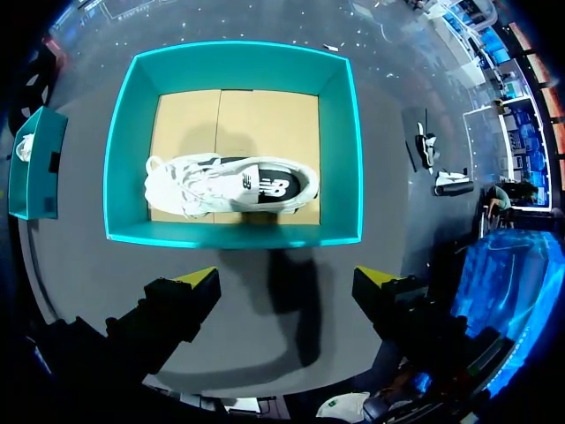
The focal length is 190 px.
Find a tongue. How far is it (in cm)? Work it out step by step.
Location: (240, 185)
Edges: (214, 184), (258, 184)
Span in the image = 258 - 214 = 44 px
Actual span: about 6.1 cm
Depth = focal length * actual span / span in the image = 190 * 6.1 / 44 = 26.3 cm
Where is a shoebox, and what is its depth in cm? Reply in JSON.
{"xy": [242, 99], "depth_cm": 33.3}
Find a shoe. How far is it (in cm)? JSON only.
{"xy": [195, 185], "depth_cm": 24.6}
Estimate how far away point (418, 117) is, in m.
1.43
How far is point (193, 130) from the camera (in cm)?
31.6
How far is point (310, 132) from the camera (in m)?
0.37
